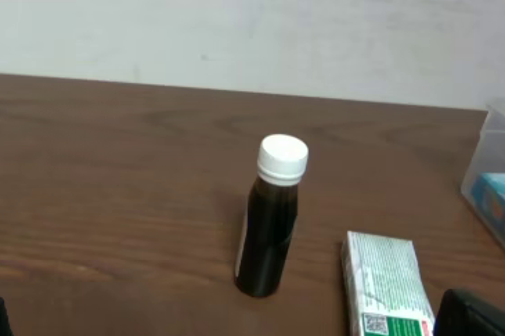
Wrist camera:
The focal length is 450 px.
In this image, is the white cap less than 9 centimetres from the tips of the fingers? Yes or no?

no

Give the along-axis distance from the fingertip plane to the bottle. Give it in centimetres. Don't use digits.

seventeen centimetres

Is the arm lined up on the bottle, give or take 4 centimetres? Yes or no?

no

